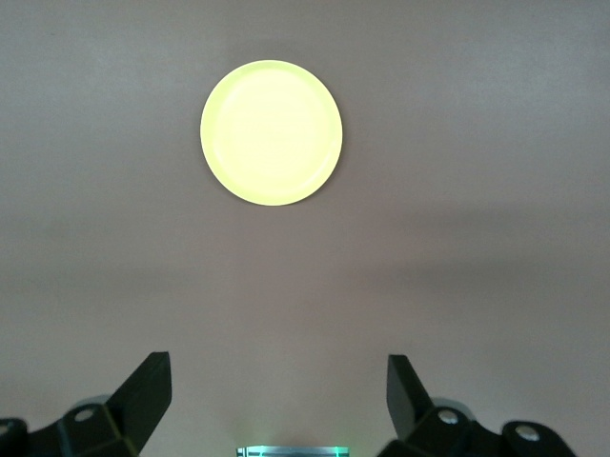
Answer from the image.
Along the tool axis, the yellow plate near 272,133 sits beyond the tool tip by 0.351 metres.
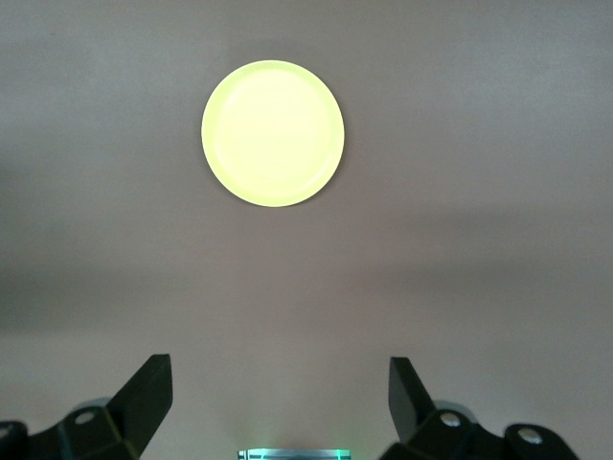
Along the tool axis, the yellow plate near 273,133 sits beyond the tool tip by 0.351 metres.
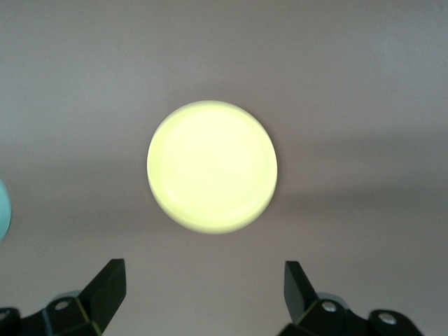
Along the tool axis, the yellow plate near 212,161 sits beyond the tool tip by 0.238 metres.
